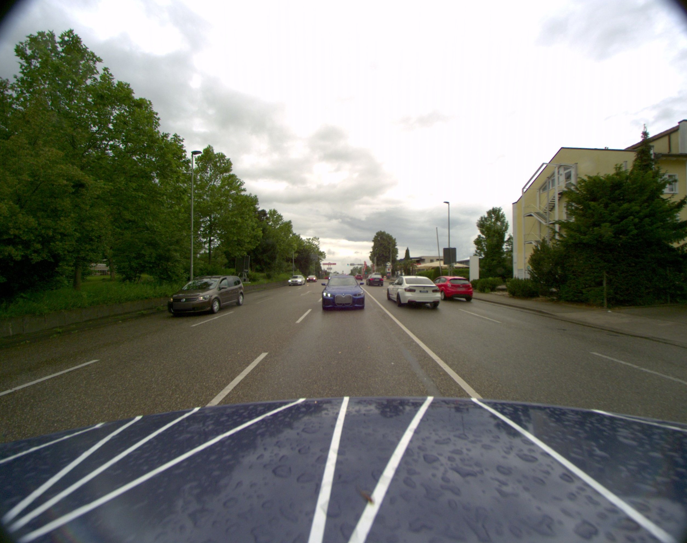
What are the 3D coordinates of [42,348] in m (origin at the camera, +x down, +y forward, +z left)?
(1.97, 6.41, 7.66)

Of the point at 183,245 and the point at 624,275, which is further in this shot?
the point at 183,245

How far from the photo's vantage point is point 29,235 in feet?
21.8

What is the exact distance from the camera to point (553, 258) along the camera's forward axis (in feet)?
38.4

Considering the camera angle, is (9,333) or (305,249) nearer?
(9,333)

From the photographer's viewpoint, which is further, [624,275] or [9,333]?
[624,275]

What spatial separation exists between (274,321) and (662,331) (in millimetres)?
12016

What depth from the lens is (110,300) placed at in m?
9.50

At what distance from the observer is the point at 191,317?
405 inches

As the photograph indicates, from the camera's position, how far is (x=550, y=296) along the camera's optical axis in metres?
14.5

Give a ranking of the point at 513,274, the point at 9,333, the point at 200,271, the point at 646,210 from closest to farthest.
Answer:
the point at 9,333
the point at 646,210
the point at 200,271
the point at 513,274

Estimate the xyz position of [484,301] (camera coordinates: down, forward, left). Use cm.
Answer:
(180, 1473, -840)

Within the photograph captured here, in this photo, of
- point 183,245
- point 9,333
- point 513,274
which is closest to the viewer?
point 9,333

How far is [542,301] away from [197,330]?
16030 mm

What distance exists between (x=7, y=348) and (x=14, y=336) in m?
0.61

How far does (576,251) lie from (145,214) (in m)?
21.4

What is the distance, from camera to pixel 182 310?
9681 millimetres

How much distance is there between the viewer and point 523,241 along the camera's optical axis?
31.3 m

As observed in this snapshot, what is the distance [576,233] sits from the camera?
10914 millimetres

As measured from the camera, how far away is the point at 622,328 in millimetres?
7782

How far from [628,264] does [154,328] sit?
1786 centimetres

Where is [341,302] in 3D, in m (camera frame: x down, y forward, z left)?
(1.26, 10.08, 0.08)

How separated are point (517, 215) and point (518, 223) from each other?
3.20 feet
